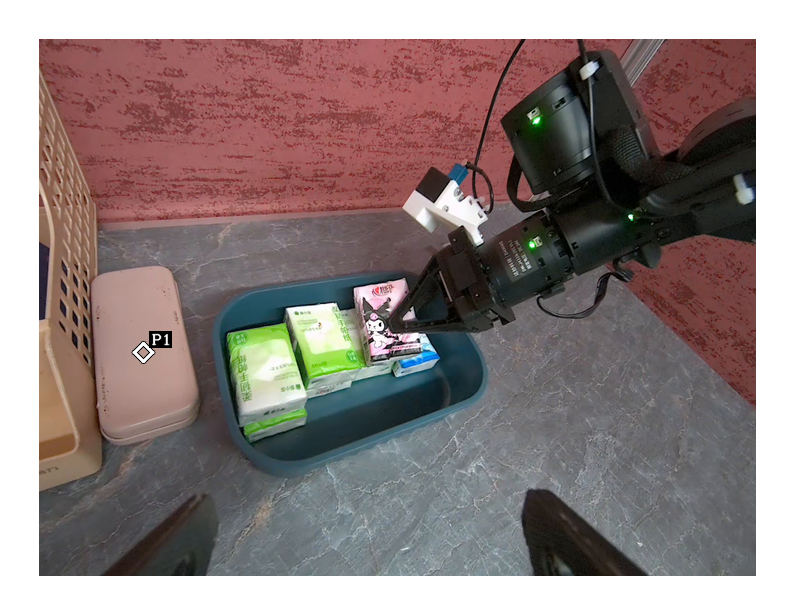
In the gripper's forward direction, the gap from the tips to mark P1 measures 17.7 cm.
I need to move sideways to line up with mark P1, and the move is 19.6 cm to the left.
